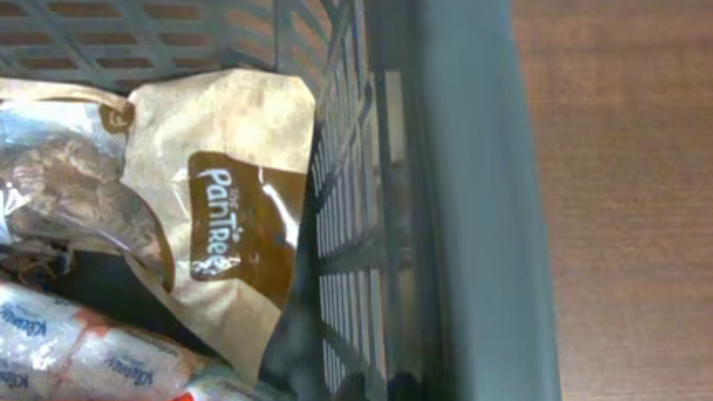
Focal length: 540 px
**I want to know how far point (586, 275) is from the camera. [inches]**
14.4

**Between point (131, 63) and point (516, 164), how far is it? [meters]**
0.223

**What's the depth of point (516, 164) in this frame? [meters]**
0.086

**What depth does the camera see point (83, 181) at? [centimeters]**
28.6

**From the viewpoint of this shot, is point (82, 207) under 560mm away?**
Yep

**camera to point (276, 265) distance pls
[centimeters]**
27.4

